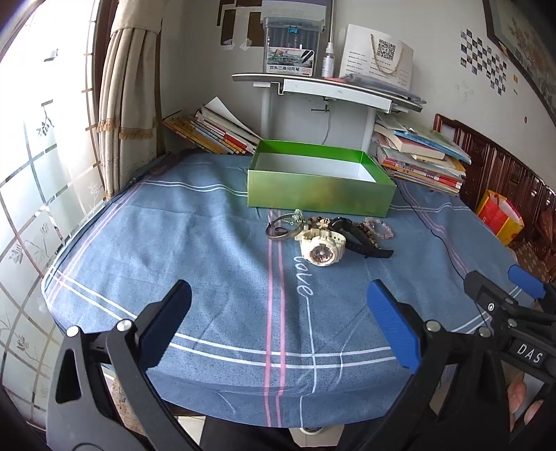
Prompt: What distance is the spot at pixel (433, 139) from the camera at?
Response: 44.2 cm

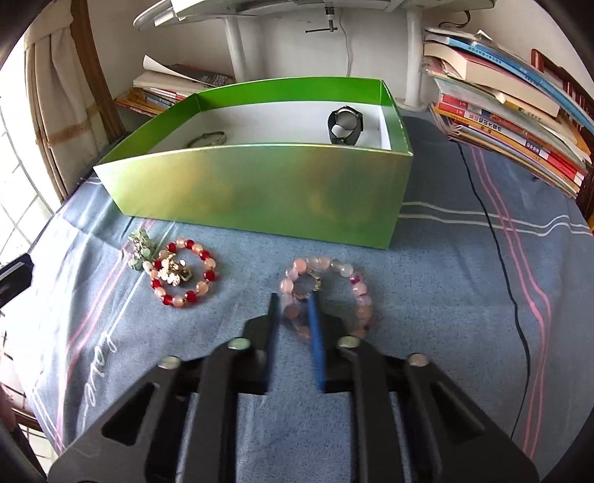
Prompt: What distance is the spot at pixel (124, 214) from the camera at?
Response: 21.0 cm

